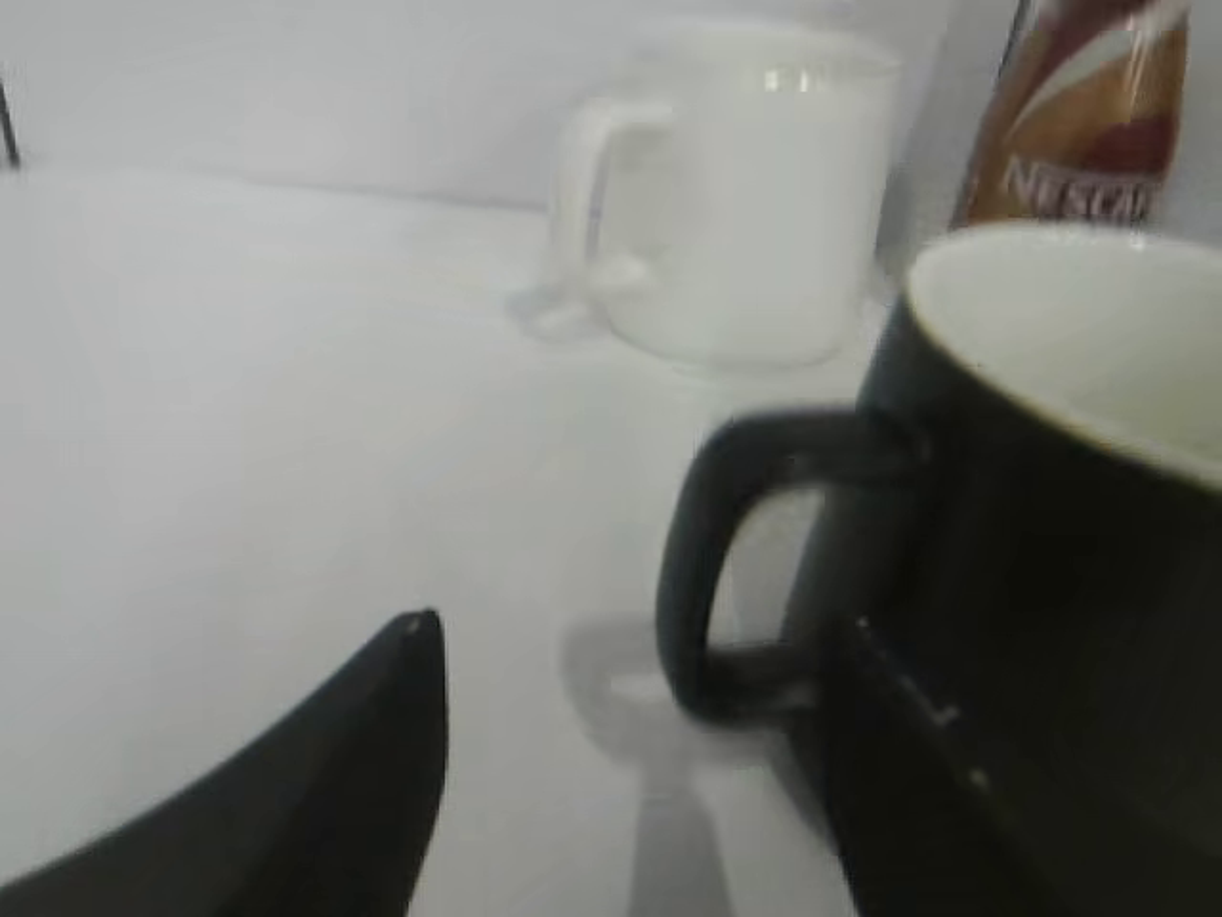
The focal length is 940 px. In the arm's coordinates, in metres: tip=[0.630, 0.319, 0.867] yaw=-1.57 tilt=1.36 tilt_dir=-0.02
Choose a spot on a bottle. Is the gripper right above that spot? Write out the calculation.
Bottle: at (1079, 132)
Where the gripper would land: (591, 883)
Error right in the image ≈ 0.127 m
Error up in the image ≈ 0.189 m
Image right, in the arm's axes = (cos(yaw), sin(yaw)) = (cos(-1.57), sin(-1.57)) = (0.001, -1.000)
Image up, in the arm's axes = (-sin(yaw), cos(yaw)) = (1.000, 0.001)
Move = error right × image right + error up × image up = 0.127 × (0.001, -1.000) + 0.189 × (1.000, 0.001) = (0.189, -0.127) m
Target = tip + move = (0.630, 0.319) + (0.189, -0.127) = (0.819, 0.192) m
Distance to move = √(0.189² + (-0.127)²) = 0.228 m
Lined up (within 0.02 m)? 0.228 ≥ 0.02, so no
